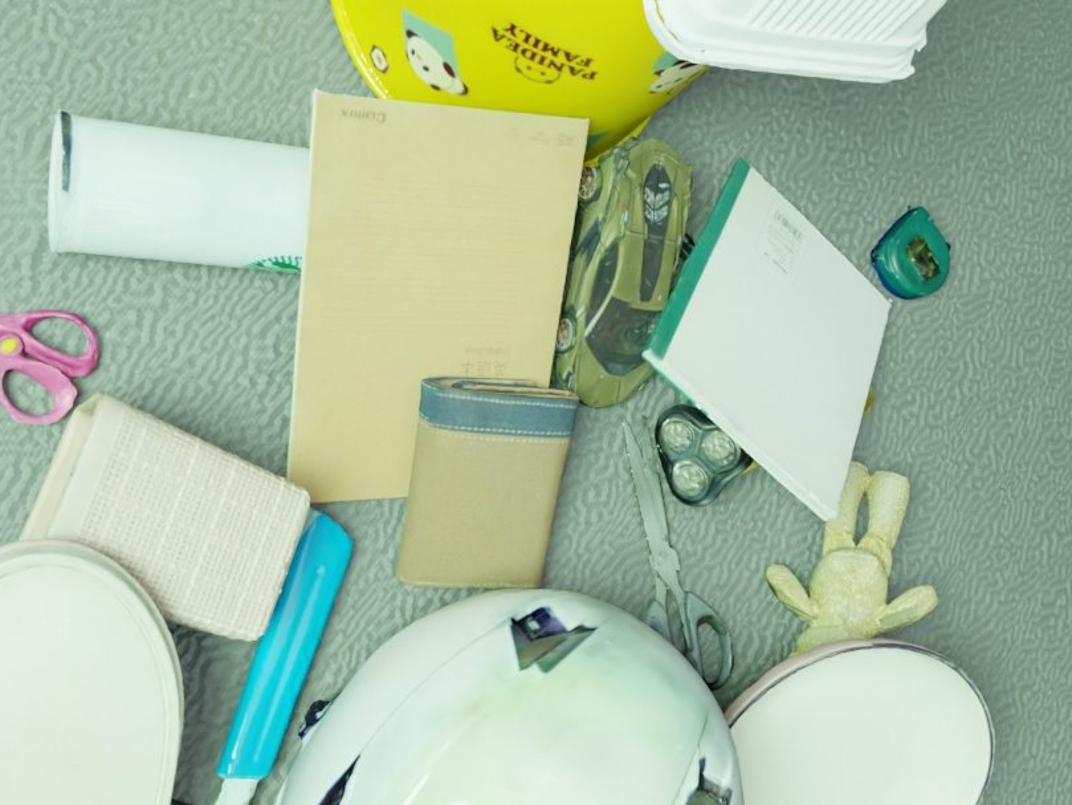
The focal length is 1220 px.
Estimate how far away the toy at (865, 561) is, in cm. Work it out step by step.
Endpoints: (853, 462), (894, 630)
Physical size ≈ 11.0 cm
Apparent size = sqrt((894 - 853)^2 + (630 - 462)^2) = 173 px
Distance from the camera = focal length * physical size / apparent size = 1220 * 11.0 / 173 = 77.6 cm
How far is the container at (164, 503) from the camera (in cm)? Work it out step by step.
Endpoints: (49, 466), (285, 580)
Physical size ≈ 12.6 cm
Apparent size = sqrt((285 - 49)^2 + (580 - 466)^2) = 262 px
Distance from the camera = focal length * physical size / apparent size = 1220 * 12.6 / 262 = 58.7 cm
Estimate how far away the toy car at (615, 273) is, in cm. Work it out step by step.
Endpoints: (642, 140), (601, 408)
Physical size ≈ 15.8 cm
Apparent size = sqrt((642 - 601)^2 + (408 - 140)^2) = 271 px
Distance from the camera = focal length * physical size / apparent size = 1220 * 15.8 / 271 = 71.1 cm
